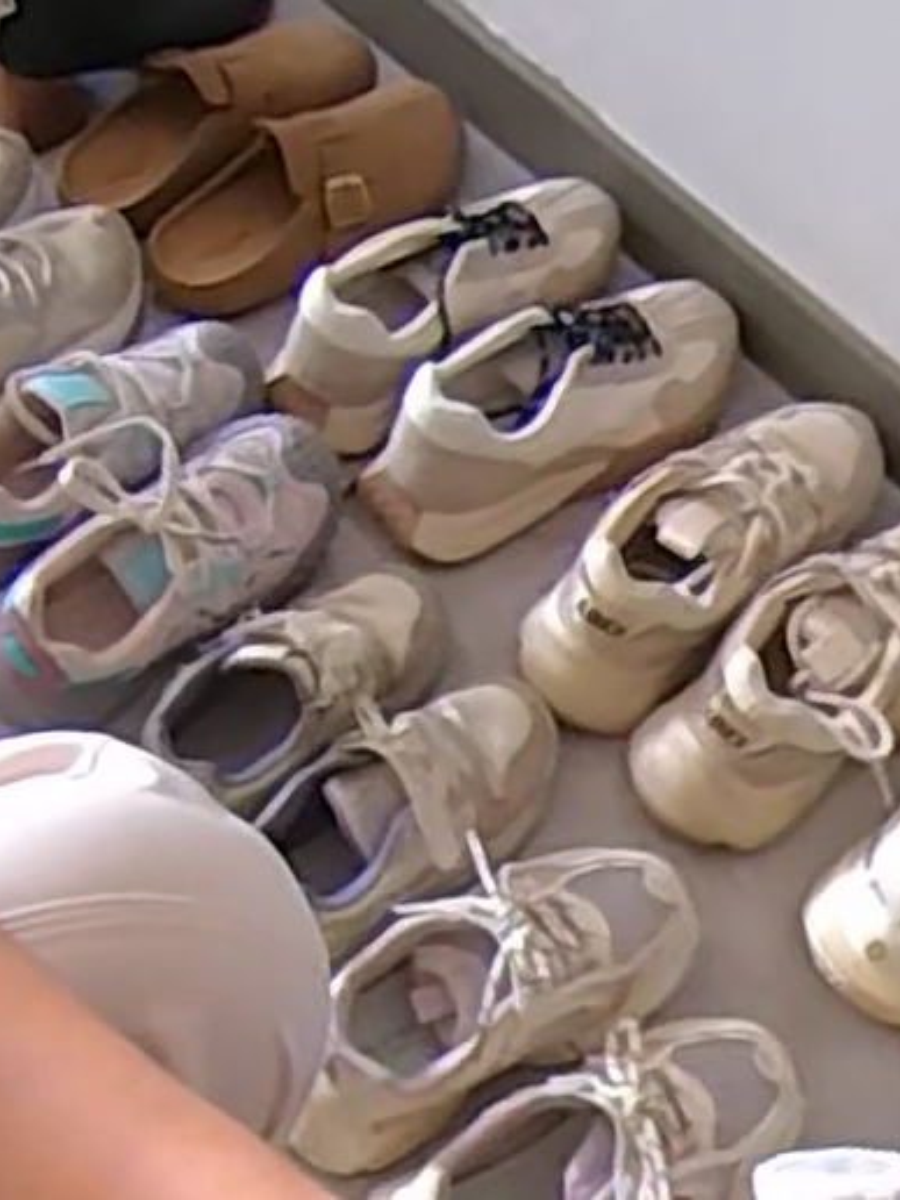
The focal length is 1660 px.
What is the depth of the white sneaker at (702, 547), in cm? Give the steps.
Edges: (537, 693), (860, 410)
True size parallel to the image plane ≈ 23.7 cm
Size in pixels = √((860 - 537)² + (693 - 410)²) = 429 px
Distance = focal length · true size / size in pixels = 1660 · 23.7 / 429 = 91.7 cm
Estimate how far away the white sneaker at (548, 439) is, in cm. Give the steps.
Edges: (367, 504), (733, 307)
True size parallel to the image plane ≈ 24.3 cm
Size in pixels = √((733 - 367)² + (504 - 307)²) = 416 px
Distance = focal length · true size / size in pixels = 1660 · 24.3 / 416 = 97.0 cm
